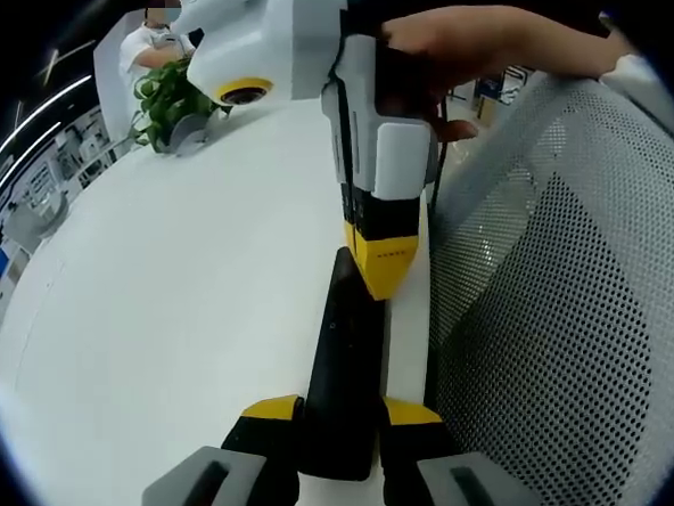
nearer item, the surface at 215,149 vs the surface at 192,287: surface at 192,287
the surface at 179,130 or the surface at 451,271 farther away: surface at 179,130
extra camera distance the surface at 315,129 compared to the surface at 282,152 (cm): 8
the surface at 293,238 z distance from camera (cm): 21
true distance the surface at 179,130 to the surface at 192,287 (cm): 42
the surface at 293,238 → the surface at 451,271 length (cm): 13
